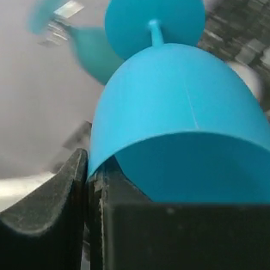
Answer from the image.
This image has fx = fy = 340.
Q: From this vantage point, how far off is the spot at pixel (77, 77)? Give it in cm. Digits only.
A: 80.9
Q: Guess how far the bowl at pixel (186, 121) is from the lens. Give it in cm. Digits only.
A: 10.2
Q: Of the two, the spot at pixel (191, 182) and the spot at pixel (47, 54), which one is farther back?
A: spot at pixel (47, 54)
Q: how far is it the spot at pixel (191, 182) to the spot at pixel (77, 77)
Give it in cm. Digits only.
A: 70.0
